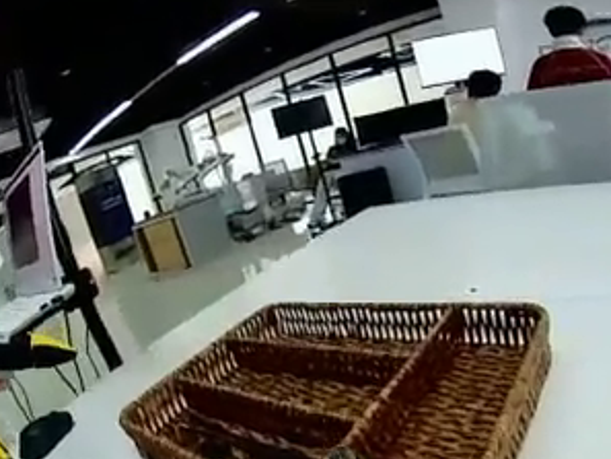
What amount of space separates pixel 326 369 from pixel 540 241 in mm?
341

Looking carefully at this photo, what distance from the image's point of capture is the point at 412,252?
0.652 meters

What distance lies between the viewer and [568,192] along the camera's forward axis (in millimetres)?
687

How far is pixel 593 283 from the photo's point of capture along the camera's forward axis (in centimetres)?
36.9

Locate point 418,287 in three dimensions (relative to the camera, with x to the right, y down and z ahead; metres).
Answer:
(0.139, 0.070, 0.520)

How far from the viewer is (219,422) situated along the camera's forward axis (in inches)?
14.54

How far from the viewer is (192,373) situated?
0.439 m

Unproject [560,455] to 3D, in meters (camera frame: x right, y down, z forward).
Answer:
(0.154, 0.134, 0.204)

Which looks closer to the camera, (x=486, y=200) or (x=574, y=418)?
(x=574, y=418)

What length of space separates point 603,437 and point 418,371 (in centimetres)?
14.5

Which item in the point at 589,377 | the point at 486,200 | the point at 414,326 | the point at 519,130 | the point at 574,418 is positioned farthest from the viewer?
the point at 519,130

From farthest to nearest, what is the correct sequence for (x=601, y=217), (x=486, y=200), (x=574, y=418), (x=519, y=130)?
(x=519, y=130) → (x=486, y=200) → (x=601, y=217) → (x=574, y=418)

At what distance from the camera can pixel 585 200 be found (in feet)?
2.024

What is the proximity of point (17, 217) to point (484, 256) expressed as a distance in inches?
34.79

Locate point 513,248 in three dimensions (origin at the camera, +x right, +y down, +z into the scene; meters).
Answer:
(0.274, 0.018, 0.532)

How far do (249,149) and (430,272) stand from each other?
4.878 m

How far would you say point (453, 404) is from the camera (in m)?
0.285

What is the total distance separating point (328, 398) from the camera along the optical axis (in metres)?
0.359

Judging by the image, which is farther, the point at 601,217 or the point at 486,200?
the point at 486,200

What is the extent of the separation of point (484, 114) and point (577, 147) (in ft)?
0.944

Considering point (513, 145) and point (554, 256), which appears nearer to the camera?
point (554, 256)

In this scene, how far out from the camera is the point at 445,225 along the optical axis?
2.380ft

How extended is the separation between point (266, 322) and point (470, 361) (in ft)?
0.828
